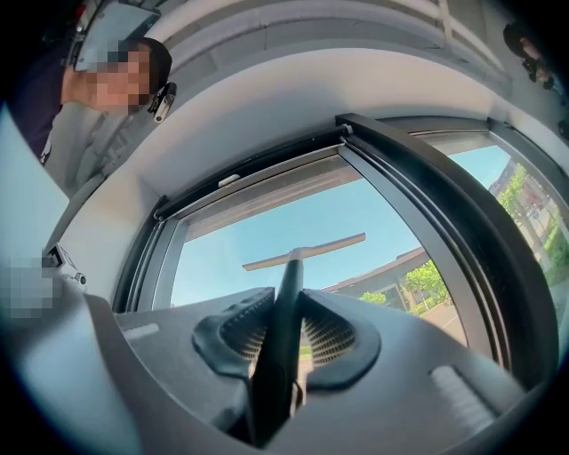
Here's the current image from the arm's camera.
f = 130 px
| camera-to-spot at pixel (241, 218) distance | 45.4 centimeters |
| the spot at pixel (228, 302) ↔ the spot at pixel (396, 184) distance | 31.4 centimeters |
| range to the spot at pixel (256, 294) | 8.6 centimeters |
